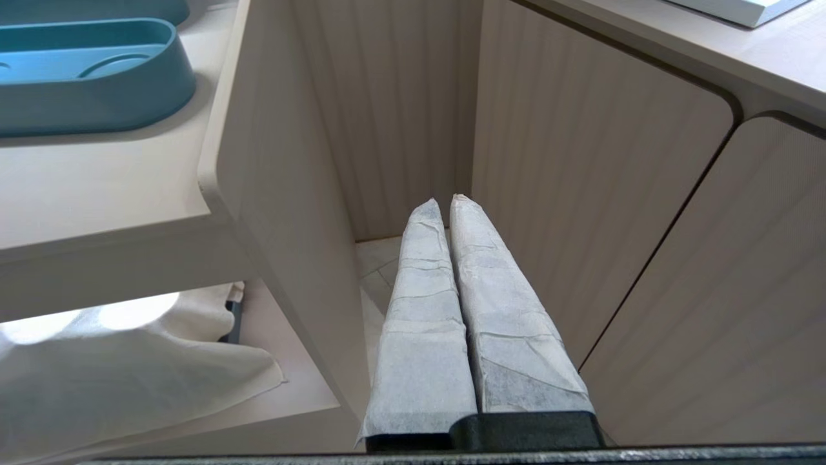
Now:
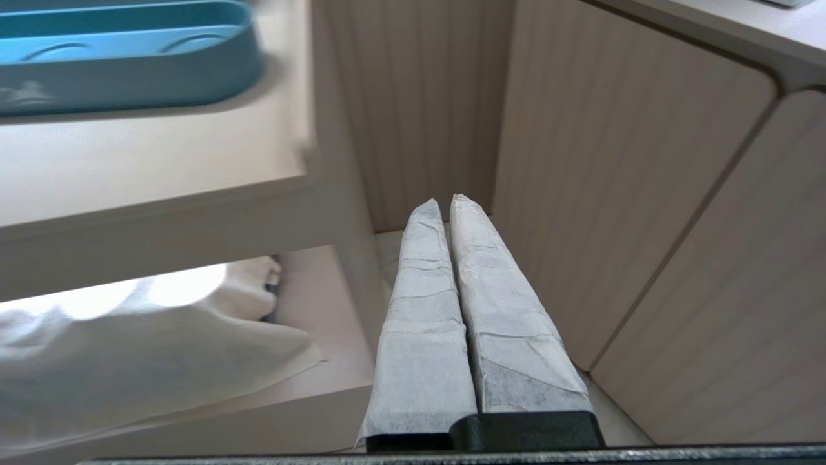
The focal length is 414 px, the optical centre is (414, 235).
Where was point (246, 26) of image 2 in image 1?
[167, 46]
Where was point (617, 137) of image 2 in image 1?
[582, 155]
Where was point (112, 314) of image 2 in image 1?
[56, 338]
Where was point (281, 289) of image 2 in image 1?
[245, 306]
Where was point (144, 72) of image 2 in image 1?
[52, 98]
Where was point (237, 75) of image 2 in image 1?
[158, 100]
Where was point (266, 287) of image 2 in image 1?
[227, 305]
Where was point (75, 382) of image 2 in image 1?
[21, 407]
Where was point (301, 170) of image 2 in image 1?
[205, 209]
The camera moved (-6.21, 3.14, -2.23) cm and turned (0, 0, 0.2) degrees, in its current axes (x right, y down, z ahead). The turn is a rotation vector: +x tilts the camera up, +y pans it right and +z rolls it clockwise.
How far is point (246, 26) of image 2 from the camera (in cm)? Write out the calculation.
Same point in image 1: (167, 46)
Lens distortion: small
Without the rotation = (167, 46) rotated by (0, 0, -0.2) degrees = (166, 47)
Shift in x = 166 - 246 = -80 px
Pixels from centre = 166 - 414 = -248 px
Depth = (focal length * move right - pixels from centre * move ahead) / shift = (414 * (-6.21) - (-248) * (-2.23)) / (-80) = (-2570.94 - 553.04) / (-80) = -3123.98 / (-80) = 39.0 cm
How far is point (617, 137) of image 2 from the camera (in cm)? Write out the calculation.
Same point in image 1: (582, 155)
Lens distortion: small
Without the rotation = (582, 155) rotated by (0, 0, -0.2) degrees = (582, 154)
Shift in x = 582 - 617 = -35 px
Pixels from centre = 582 - 414 = 168 px
Depth = (focal length * move right - pixels from centre * move ahead) / shift = (414 * (-6.21) - 168 * (-2.23)) / (-35) = (-2570.94 - (-374.64)) / (-35) = -2196.3 / (-35) = 62.8 cm
